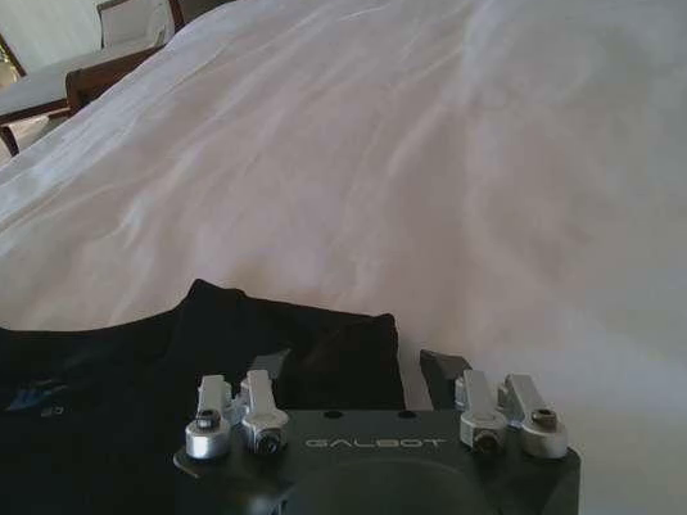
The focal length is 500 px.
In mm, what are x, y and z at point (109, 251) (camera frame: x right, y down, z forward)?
(-173, -5, 367)

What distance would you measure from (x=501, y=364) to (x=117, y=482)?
0.166 meters

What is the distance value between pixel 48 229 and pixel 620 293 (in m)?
0.419

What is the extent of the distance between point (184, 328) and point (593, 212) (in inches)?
8.47

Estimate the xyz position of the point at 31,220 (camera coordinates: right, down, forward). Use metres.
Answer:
(-0.277, -0.033, 0.437)

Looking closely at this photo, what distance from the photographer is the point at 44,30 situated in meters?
3.530

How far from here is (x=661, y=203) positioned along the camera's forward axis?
9.54 inches

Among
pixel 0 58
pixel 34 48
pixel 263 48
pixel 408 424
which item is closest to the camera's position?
pixel 408 424

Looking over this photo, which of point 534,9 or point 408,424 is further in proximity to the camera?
point 534,9

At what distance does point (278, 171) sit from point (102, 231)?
0.149 meters

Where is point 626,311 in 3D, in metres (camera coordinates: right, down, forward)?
(0.115, 0.022, 0.205)

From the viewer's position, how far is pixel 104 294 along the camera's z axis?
0.326 meters

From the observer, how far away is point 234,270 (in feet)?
0.995

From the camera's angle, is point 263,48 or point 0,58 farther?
point 0,58

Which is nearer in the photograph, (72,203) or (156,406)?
(156,406)

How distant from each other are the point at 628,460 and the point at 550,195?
0.147 metres

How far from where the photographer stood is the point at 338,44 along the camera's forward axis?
24.28 inches

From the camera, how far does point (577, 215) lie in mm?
254

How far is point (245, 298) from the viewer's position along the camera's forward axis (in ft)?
0.866

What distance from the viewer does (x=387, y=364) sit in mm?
200

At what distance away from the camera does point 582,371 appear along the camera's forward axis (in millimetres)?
192

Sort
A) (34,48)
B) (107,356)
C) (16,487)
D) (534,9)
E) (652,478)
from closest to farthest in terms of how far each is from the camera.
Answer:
(652,478) → (16,487) → (107,356) → (534,9) → (34,48)

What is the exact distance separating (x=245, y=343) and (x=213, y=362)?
0.017m
